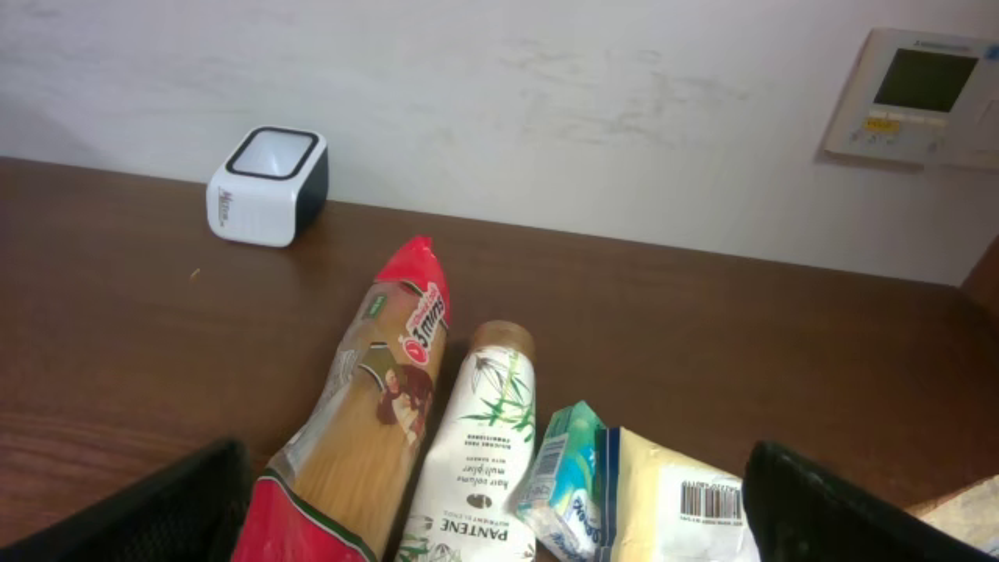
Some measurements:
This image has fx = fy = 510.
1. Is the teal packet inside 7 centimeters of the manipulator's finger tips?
Nope
